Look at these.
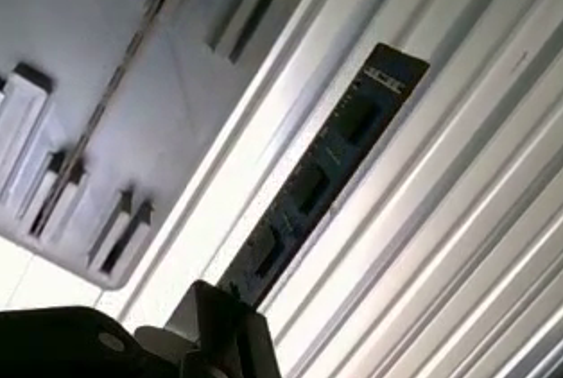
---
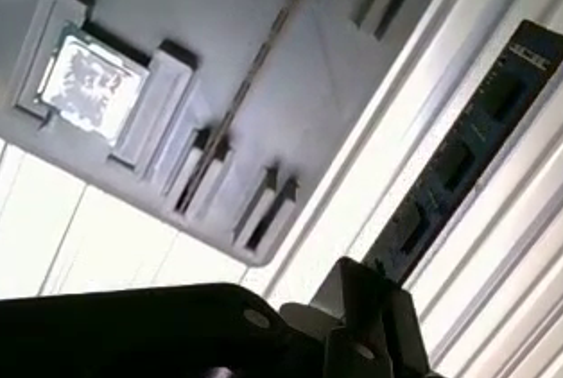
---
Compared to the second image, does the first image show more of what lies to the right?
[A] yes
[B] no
[A]
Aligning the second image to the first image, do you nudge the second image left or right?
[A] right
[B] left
[B]
